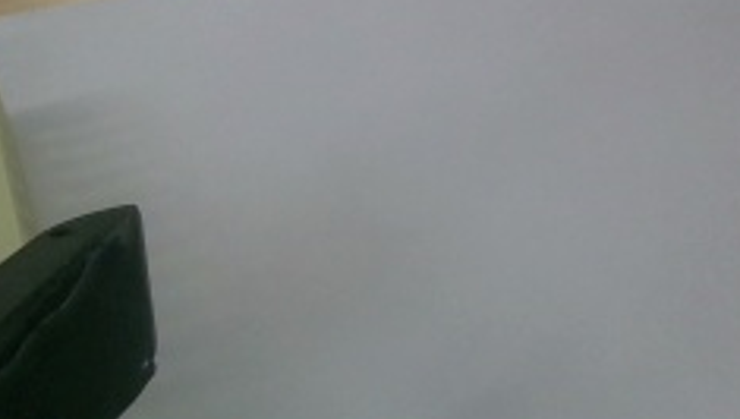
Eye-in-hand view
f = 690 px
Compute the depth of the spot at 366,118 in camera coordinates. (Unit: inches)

around 11.7 inches

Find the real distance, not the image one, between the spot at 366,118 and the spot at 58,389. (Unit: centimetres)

around 23.5 centimetres

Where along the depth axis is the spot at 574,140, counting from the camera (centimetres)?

around 28.4 centimetres

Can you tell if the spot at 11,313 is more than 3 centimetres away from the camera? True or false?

true

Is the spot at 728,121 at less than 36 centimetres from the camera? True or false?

true

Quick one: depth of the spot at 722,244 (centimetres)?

around 23.7 centimetres

